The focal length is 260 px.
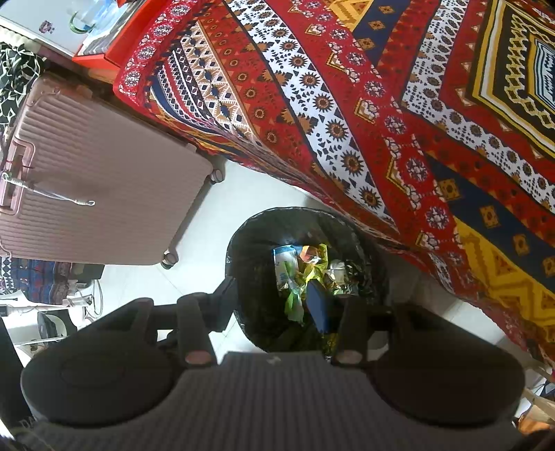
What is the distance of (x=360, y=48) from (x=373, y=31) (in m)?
0.02

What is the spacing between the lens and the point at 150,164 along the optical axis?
2.316 feet

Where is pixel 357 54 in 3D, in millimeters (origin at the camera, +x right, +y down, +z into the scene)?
(64, -129, 164)

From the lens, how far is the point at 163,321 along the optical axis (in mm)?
82

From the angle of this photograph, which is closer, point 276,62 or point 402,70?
point 402,70

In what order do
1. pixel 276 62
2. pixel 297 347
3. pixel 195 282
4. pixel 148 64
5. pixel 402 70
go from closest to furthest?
1. pixel 402 70
2. pixel 276 62
3. pixel 148 64
4. pixel 297 347
5. pixel 195 282

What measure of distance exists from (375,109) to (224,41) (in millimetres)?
174

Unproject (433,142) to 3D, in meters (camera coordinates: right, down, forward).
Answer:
(0.102, -0.051, 0.139)

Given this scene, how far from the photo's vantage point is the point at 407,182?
0.14 metres

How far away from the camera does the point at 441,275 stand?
0.701ft

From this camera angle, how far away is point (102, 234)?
677mm

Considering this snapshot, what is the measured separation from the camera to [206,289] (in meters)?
0.97

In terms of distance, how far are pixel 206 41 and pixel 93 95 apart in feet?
1.52

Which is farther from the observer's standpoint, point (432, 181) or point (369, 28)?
point (369, 28)

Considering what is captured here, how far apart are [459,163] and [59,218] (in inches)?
31.24

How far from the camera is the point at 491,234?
11.9cm

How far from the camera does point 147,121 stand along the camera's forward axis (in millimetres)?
669

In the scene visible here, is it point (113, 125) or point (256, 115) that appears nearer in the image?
point (256, 115)

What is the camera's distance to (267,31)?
0.20m

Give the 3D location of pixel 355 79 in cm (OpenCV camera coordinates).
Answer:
(5.9, -10.3, 16.2)

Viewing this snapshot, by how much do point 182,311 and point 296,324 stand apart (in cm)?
50.0

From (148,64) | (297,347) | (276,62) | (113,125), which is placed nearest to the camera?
(276,62)

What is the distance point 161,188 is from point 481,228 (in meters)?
0.85
